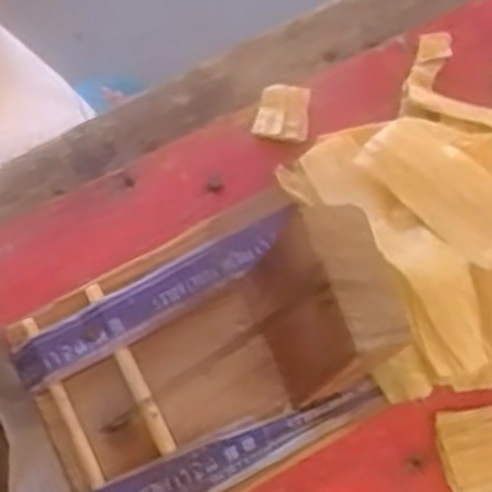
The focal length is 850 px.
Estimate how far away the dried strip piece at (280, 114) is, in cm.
32.8
